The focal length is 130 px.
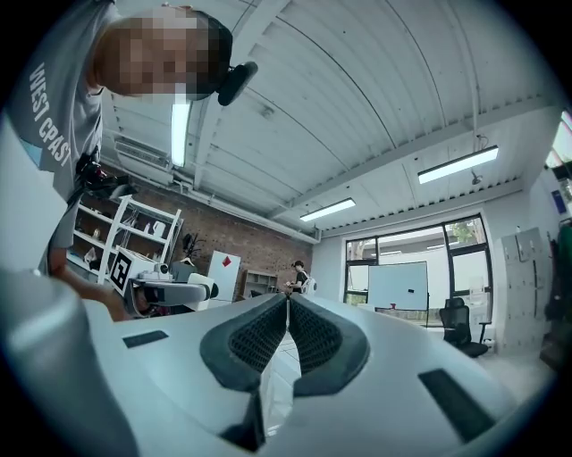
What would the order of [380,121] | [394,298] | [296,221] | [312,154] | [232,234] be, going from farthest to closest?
[296,221] → [232,234] → [394,298] → [312,154] → [380,121]

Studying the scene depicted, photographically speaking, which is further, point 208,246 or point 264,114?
point 208,246

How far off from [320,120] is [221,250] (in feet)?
9.796

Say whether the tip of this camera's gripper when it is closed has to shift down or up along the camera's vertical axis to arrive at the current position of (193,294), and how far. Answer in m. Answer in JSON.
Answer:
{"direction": "down", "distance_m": 0.040}

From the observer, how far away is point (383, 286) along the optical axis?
7.446 ft

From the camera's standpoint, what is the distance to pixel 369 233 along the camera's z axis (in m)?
3.289

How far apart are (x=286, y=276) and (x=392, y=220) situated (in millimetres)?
3168

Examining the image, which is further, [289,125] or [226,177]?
[226,177]

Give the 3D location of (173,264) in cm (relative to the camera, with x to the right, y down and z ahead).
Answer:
(-185.2, 61.0, 178.8)

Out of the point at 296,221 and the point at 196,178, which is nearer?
the point at 196,178

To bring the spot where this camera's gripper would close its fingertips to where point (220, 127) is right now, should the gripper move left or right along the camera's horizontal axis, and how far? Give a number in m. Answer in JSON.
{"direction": "left", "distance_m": 0.882}

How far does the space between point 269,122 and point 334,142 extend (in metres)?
0.841

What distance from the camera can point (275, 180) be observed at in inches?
94.47

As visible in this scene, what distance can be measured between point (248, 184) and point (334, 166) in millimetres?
1632

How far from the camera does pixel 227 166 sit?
7.106ft

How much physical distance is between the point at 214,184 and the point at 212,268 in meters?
1.796

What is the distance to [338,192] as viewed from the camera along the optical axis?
243.2 cm

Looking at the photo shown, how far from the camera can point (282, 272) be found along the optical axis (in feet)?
12.276

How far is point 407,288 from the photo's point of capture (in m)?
1.911

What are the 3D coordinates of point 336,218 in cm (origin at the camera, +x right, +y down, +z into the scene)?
(129.6, -24.2, 343.4)

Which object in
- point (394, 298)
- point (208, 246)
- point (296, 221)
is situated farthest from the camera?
point (296, 221)

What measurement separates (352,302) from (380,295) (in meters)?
1.215

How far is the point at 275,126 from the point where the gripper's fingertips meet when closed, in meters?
1.833

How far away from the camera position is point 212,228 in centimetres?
281.9

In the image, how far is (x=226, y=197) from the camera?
3196 mm

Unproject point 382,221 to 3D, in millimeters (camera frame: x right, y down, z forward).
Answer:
(2357, -138, 2926)

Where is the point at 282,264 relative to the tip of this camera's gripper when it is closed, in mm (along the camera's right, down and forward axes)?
(-119, 1021, 3695)
